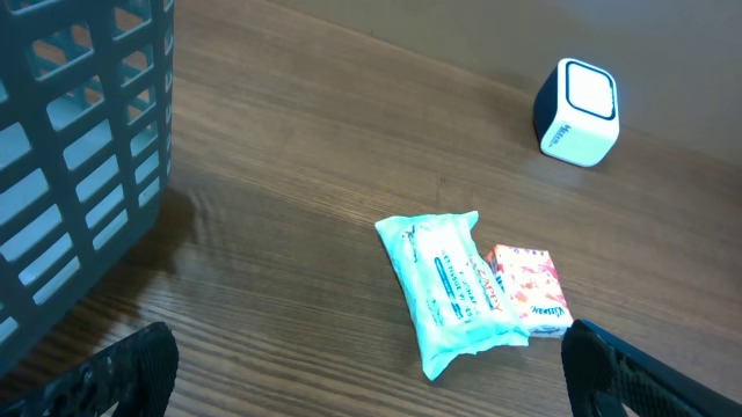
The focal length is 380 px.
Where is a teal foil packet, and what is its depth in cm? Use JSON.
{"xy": [465, 317], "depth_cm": 25.9}
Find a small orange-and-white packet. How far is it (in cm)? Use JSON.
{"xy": [524, 270], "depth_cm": 31.5}
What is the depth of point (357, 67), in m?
0.51
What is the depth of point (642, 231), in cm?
45.0
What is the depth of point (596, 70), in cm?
50.7
